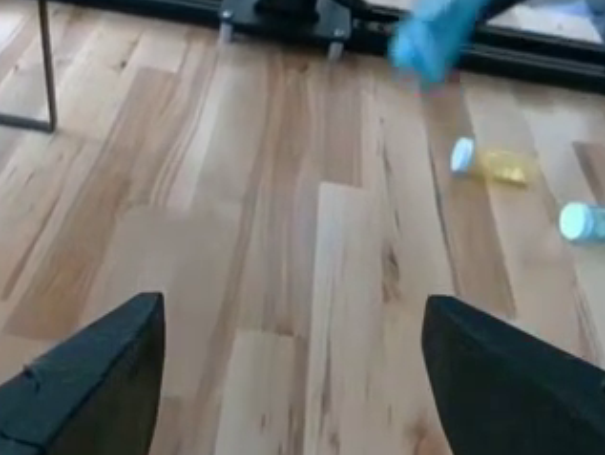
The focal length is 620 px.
Let me know the depth of pixel (602, 431). Use inches. Leave out the unit. -> 2.6
Depth check: is pixel (558, 410) in front of pixel (207, 109) from the camera's point of view? Write 1 for yes and 0 for no. -> 1
I need to know which of pixel (541, 130) and pixel (249, 304) is farther from the camera. -> pixel (541, 130)
the depth at pixel (386, 148) in inches? Leave out the unit. -> 20.1
Let me know the depth of pixel (323, 312). Use inches. Leave out the unit. -> 14.9
